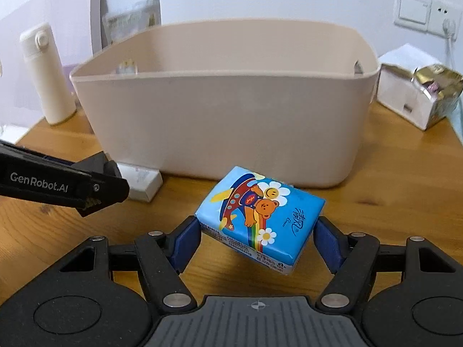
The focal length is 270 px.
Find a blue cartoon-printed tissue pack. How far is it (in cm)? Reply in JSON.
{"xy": [265, 218], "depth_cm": 12.7}
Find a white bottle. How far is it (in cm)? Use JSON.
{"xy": [43, 77], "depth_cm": 31.8}
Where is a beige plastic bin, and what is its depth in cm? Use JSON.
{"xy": [271, 98], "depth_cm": 17.3}
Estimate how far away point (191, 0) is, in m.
0.575
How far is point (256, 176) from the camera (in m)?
0.145
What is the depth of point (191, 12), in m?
0.597
